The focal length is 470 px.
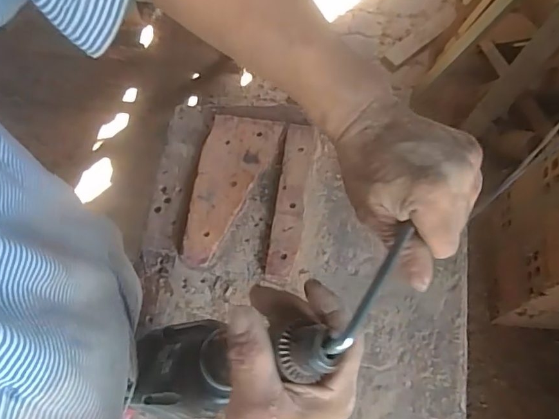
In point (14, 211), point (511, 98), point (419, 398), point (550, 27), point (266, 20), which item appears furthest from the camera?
point (511, 98)

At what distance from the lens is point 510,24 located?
1.66 m

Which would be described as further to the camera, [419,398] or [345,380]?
[419,398]

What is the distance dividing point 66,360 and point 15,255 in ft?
0.24

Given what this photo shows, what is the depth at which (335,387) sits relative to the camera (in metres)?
0.29

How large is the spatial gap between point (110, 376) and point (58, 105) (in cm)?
153.4

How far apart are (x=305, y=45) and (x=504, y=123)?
1281mm

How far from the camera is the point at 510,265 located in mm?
1270

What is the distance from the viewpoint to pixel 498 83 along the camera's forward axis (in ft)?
4.73

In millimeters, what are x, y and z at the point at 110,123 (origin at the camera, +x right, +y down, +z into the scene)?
(-593, -293, 1631)

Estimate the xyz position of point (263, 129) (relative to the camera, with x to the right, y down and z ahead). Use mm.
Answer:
(-29, -122, 753)

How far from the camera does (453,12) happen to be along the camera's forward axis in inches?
70.82

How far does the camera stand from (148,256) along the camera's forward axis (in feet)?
2.22

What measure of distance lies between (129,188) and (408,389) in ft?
3.90

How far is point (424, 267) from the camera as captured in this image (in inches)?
12.69

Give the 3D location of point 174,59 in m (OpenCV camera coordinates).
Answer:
(-0.388, -0.533, 1.731)

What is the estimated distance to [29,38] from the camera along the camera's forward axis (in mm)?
1695

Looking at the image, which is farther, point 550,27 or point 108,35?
point 550,27

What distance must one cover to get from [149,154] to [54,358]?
1.41 meters

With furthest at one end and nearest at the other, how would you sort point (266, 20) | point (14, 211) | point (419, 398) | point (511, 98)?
point (511, 98) → point (419, 398) → point (266, 20) → point (14, 211)

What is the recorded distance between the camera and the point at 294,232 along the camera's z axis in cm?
68.3

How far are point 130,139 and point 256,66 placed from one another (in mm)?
1392
